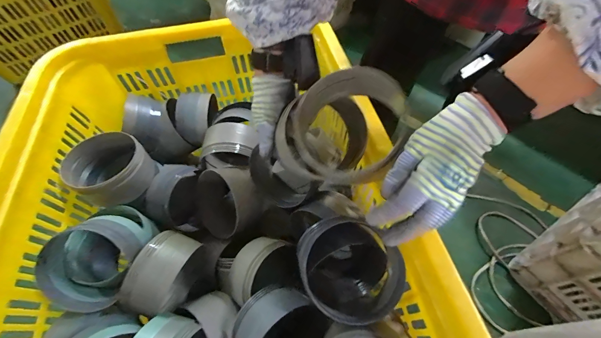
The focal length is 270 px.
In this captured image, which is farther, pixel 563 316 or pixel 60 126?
pixel 563 316

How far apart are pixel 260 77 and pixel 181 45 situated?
328 millimetres

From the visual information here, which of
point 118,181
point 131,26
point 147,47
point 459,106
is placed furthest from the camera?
point 131,26

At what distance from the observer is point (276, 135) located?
399 mm

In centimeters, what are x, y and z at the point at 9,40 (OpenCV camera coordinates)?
(-106.0, -46.8, 96.5)

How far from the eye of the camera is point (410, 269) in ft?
1.116

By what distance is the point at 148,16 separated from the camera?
1302 mm

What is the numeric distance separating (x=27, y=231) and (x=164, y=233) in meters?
0.191

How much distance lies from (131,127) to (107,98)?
0.115 m

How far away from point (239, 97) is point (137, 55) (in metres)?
0.248

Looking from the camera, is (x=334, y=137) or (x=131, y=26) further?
(x=131, y=26)

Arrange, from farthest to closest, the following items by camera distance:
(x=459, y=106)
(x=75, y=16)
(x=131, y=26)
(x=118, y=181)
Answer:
(x=131, y=26)
(x=75, y=16)
(x=118, y=181)
(x=459, y=106)

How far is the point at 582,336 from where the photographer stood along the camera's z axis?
0.398 metres

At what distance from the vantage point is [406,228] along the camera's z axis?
0.269 m

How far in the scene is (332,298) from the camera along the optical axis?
46.6 cm

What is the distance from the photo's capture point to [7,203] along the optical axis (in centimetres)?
38.6

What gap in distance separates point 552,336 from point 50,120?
968mm

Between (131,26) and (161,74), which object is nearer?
(161,74)

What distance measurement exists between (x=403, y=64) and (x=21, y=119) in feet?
2.228

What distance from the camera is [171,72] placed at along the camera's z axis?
62.9 cm

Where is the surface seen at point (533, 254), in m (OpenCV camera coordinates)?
(0.557, 0.205, 0.634)

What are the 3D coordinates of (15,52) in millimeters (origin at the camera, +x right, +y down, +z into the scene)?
(-1083, -442, 1008)

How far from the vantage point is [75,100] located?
0.548 meters
